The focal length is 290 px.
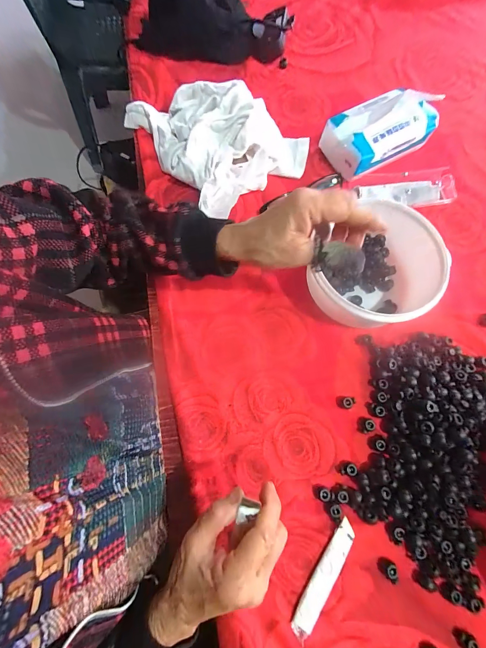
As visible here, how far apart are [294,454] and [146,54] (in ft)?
2.36

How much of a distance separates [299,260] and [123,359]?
0.21 m

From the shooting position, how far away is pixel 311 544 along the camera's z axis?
30.7cm

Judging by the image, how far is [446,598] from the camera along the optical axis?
0.29 m

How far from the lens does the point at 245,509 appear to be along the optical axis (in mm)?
239

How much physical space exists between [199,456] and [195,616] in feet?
0.44

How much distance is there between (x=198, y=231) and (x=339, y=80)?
20.48 inches

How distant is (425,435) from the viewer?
324mm

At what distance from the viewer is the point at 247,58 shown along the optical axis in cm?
54.5

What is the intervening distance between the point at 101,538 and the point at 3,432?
111mm

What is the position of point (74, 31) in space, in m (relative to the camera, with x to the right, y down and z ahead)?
(-0.398, -0.689, 0.683)

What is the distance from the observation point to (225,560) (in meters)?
0.22

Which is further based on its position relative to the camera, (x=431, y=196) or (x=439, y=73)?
(x=439, y=73)

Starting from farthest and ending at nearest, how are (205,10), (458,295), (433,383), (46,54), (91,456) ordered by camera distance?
(46,54) → (205,10) → (458,295) → (433,383) → (91,456)

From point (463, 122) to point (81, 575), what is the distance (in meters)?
0.79

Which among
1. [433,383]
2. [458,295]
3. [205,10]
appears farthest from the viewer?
[205,10]

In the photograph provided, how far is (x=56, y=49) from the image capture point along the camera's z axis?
0.74 m

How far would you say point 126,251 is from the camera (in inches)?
12.01

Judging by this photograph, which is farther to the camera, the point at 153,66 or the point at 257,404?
the point at 153,66

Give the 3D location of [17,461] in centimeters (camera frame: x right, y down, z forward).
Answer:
(-13.2, 8.1, 17.0)

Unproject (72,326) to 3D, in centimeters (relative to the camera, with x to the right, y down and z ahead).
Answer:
(-14.3, 0.2, 24.2)

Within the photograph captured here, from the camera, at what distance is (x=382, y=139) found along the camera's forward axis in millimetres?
433

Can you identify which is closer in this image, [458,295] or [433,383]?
[433,383]
